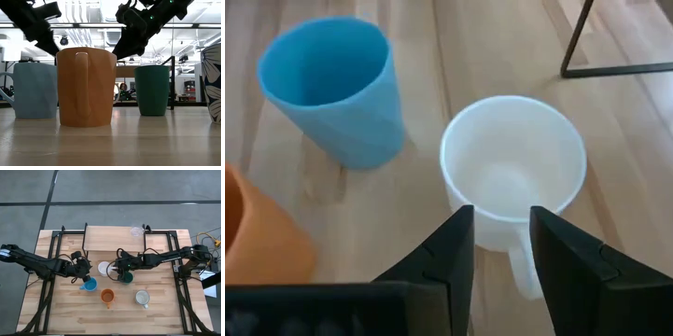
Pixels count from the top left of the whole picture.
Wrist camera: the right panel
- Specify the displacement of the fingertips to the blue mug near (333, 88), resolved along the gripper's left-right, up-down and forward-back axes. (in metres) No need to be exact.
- Left 0.14 m / up 0.03 m / forward 0.17 m
